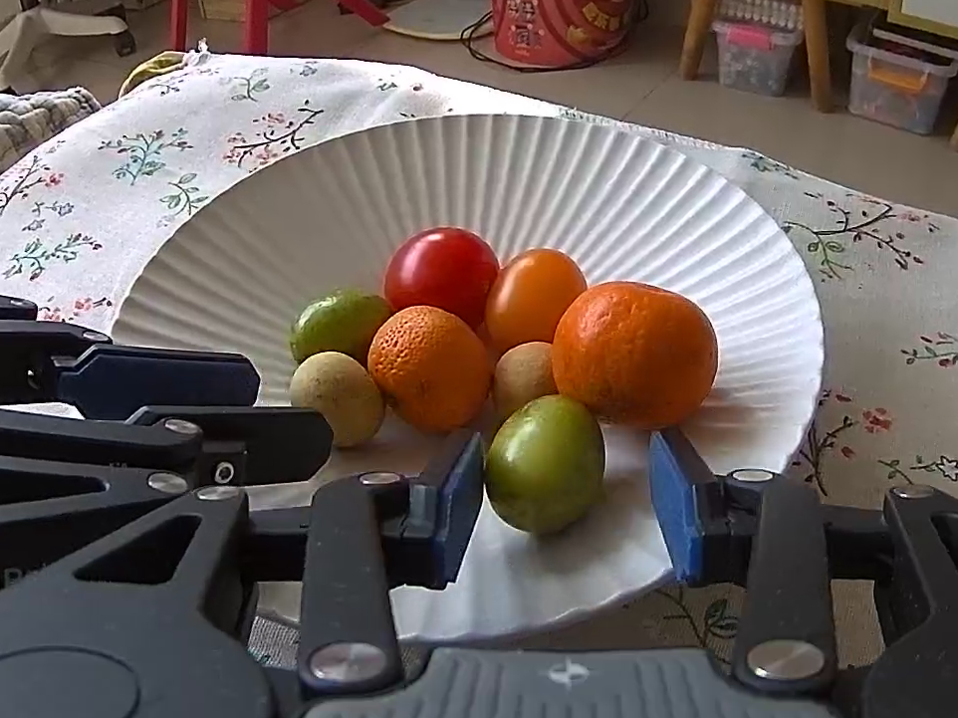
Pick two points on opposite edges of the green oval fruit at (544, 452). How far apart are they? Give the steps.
Physical size ≈ 2.7 cm
Endpoints: (544, 396), (544, 534)
Apparent size = 534 - 396 = 138 px
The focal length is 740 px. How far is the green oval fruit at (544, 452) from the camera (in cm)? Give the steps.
Depth = focal length · physical size / apparent size = 740 · 2.7 / 138 = 14.5 cm
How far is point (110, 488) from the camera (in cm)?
9.4
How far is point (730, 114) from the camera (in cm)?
106.8
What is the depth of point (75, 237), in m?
0.296
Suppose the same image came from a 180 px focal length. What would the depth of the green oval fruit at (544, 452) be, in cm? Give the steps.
Depth = focal length · physical size / apparent size = 180 · 2.7 / 138 = 3.5 cm
